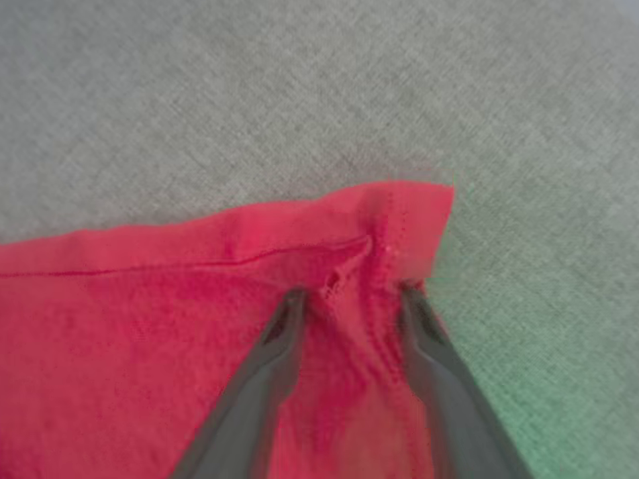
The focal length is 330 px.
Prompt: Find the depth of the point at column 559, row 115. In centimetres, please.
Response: 10.2

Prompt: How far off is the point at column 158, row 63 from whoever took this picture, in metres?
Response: 0.106

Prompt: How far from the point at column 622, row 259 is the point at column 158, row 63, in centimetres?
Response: 16.2

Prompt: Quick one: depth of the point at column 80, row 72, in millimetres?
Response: 108

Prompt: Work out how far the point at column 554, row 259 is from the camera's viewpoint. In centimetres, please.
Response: 10.2

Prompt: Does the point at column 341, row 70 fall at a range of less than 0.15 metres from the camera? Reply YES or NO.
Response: YES

